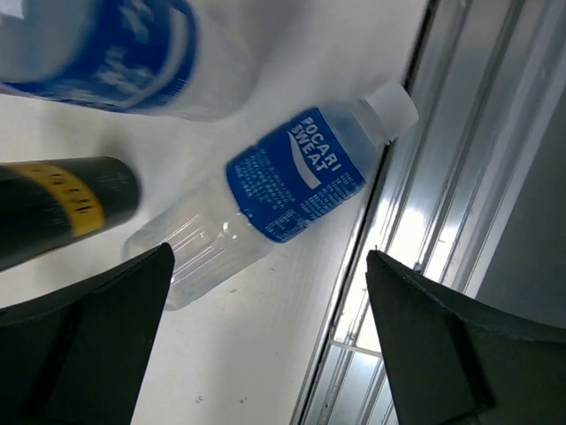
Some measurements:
**Question:** How far off is the metal rail near column 424, row 222 from whoever took this picture?
**Answer:** 24.6 cm

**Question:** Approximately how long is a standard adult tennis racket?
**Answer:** About 69 centimetres (27 inches)

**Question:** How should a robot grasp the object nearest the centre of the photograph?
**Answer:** It should grip the object gently around its middle to avoid crushing it.

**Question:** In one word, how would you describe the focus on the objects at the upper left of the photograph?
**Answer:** Blurry

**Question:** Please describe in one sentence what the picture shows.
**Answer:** A Pocari Sweat bottle lies on a pale surface beside a grooved metal rail, with other containers to its left and two dark gripper fingers at the lower edge.

